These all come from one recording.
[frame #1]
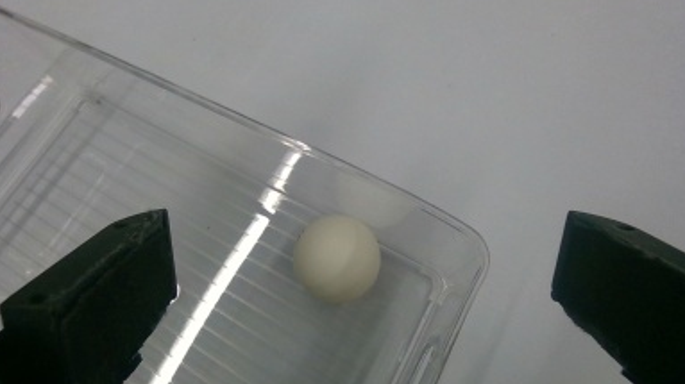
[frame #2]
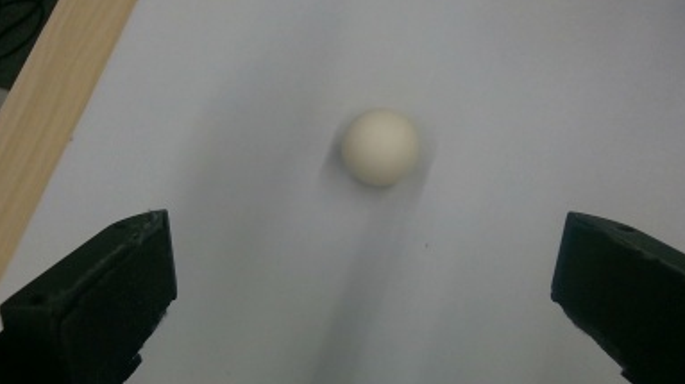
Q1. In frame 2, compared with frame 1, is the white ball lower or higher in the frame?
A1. Higher.

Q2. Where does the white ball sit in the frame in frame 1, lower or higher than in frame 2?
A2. Lower.

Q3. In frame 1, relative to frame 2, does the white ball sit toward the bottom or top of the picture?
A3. Bottom.

